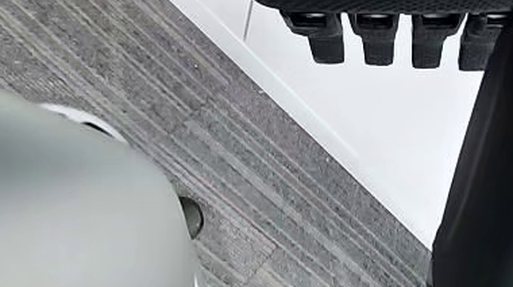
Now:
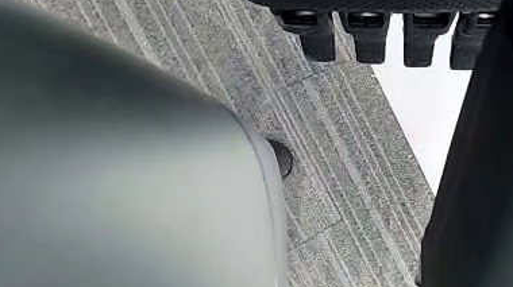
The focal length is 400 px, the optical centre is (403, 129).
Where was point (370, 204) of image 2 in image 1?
[302, 220]
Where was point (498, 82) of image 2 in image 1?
on the gripper
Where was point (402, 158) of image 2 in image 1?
[321, 164]
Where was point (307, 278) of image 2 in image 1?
out of view
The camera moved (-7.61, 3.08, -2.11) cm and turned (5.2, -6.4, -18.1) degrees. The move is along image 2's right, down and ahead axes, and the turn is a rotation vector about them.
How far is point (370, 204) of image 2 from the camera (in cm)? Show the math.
Same point in image 1: (302, 220)
Lens distortion: small
Corrected for the turn = (302, 220) rotated by (-5.2, 6.4, 18.1) degrees = (317, 226)
Parallax in x = 317 − 370 = -53 px
Pixels from centre = 317 − 403 = -86 px
Depth = (focal length × move right − pixels from centre × move ahead) ÷ parallax = (400 × (-7.61) − (-86) × (-2.11)) ÷ (-53) = (-3044 − 181.46) ÷ (-53) = -3225.46 ÷ (-53) = 60.9 cm
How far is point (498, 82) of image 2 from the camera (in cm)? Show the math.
Same point in image 1: it moves with the camera, so can't triangulate
Estimated depth ≈ 4.6 cm
